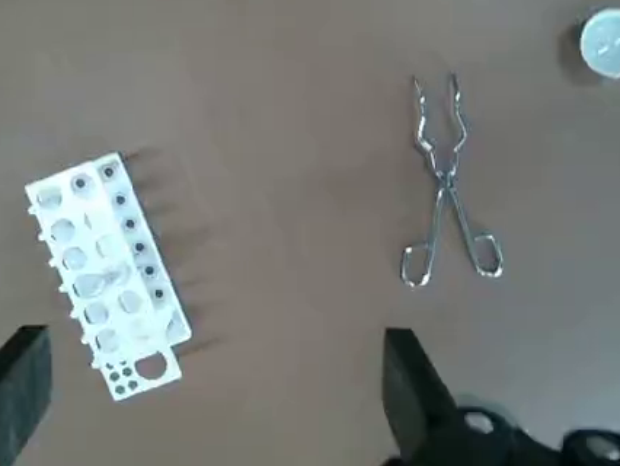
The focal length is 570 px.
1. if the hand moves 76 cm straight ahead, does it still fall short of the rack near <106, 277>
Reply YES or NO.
NO
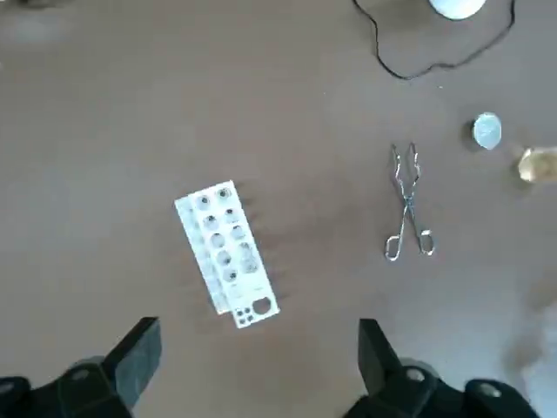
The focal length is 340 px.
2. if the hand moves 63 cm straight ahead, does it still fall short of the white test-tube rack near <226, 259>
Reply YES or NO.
NO
